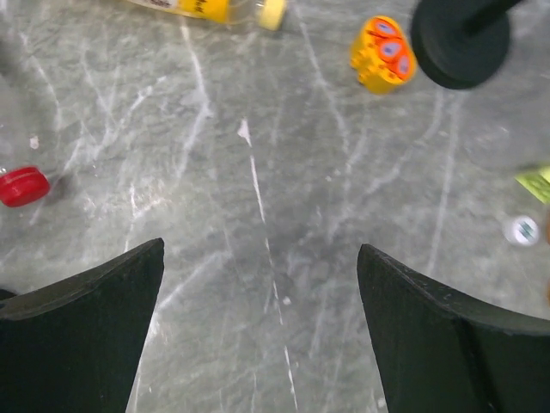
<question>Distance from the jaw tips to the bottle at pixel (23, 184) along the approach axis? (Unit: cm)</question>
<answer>About 8.1cm, forward only.</answer>
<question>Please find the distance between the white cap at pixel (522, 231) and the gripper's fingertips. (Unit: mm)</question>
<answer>The white cap at pixel (522, 231) is 329mm away.</answer>
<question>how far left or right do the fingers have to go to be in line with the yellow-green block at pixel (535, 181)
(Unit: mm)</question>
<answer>Should be 274mm to the right.</answer>
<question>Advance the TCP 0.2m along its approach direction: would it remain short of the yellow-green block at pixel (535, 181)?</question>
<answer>No</answer>
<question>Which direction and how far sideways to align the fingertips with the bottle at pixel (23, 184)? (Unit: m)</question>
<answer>About 0.175m to the left, I think.</answer>
